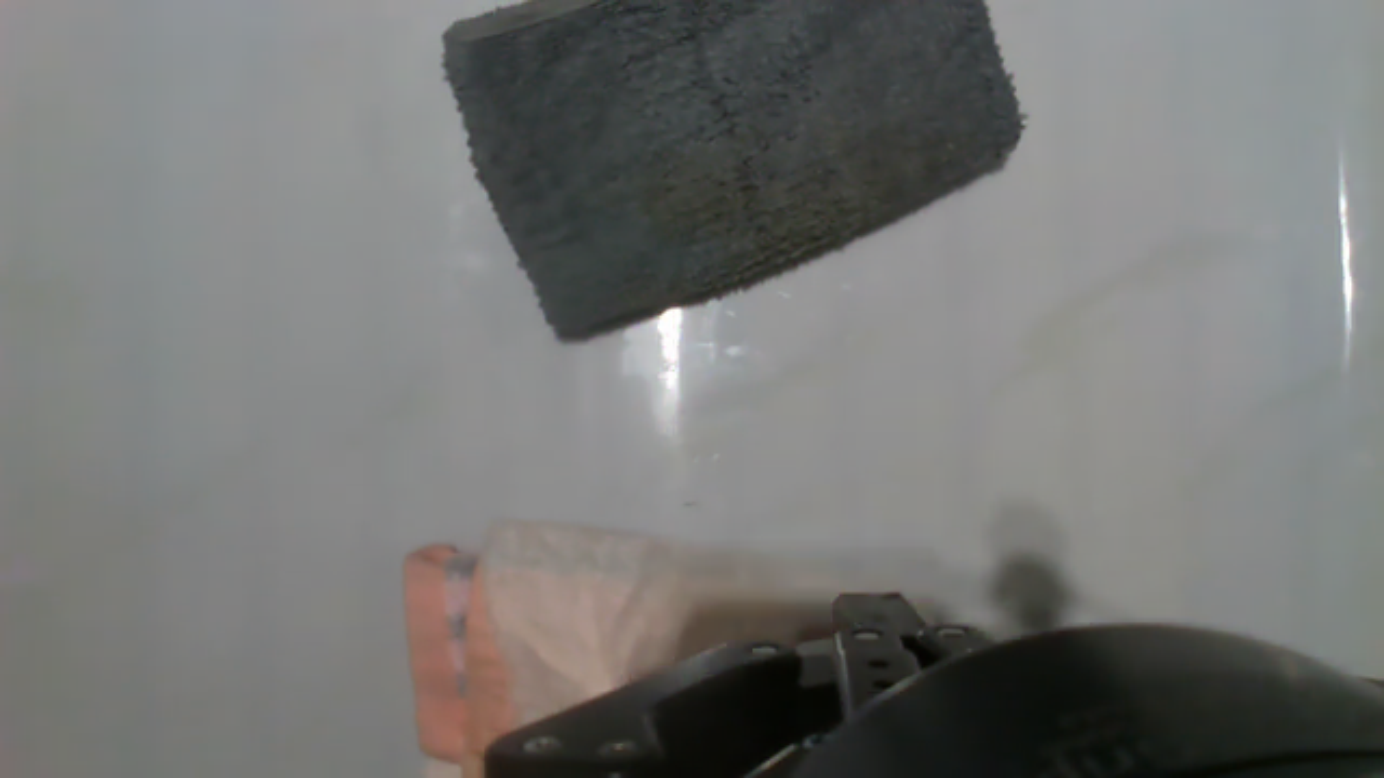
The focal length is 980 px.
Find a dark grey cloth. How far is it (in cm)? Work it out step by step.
Position in the image: (708, 132)
Endpoints: (489, 190), (991, 35)
Span in the image = √((991 − 489)² + (190 − 35)²) = 525 px
Actual span ≈ 18.6 cm
Distance from the camera = focal length × actual span ÷ span in the image = 980 × 18.6 ÷ 525 = 34.7 cm
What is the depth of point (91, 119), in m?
0.380
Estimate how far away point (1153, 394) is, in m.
0.387
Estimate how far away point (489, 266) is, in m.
0.381
